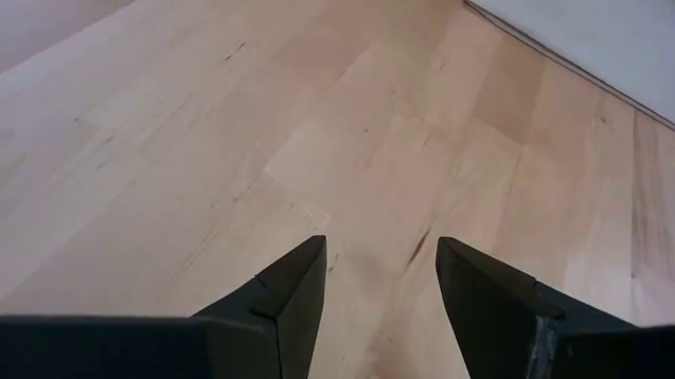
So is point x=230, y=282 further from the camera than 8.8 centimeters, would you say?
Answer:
yes
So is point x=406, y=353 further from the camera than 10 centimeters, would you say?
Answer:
yes
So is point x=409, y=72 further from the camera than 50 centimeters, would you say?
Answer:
no
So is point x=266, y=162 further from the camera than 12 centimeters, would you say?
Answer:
yes
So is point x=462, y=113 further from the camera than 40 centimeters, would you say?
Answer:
no
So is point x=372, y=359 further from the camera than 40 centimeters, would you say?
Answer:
no
